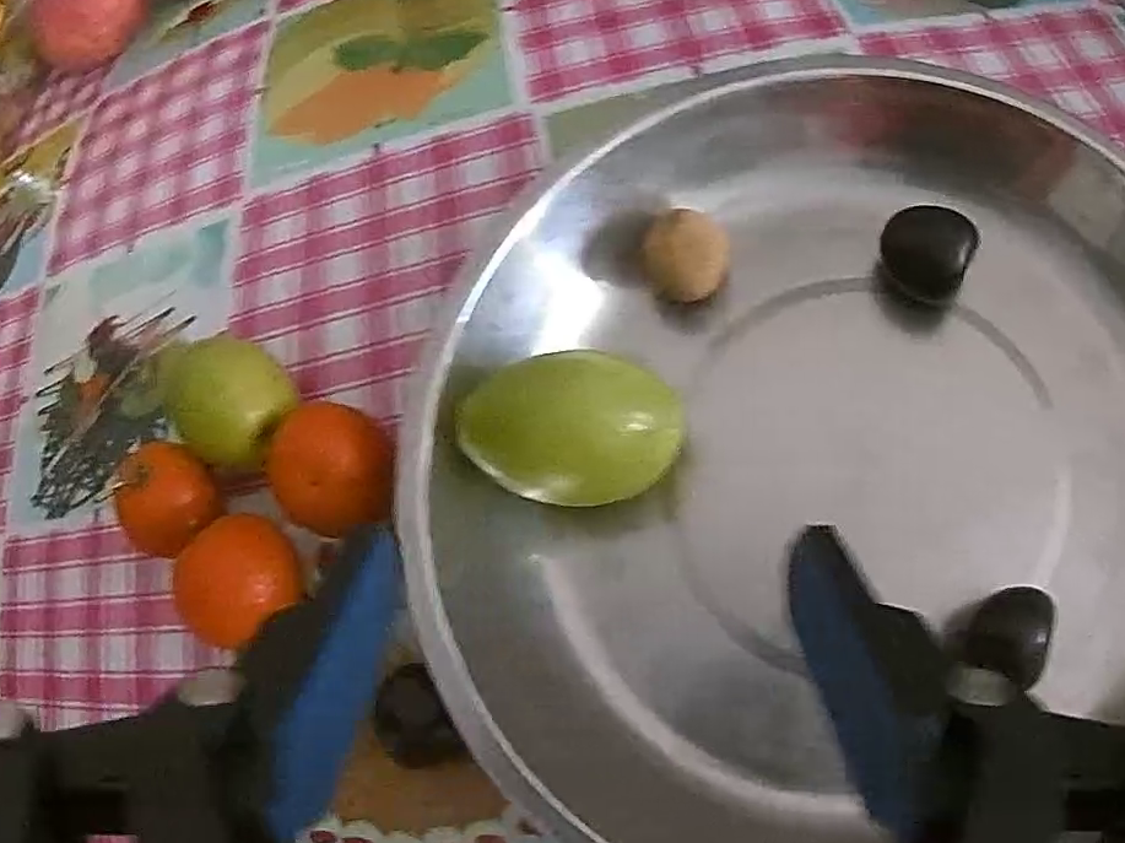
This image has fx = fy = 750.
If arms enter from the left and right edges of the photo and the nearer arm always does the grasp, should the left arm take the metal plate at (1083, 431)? No
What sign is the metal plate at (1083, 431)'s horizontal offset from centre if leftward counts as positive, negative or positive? Negative
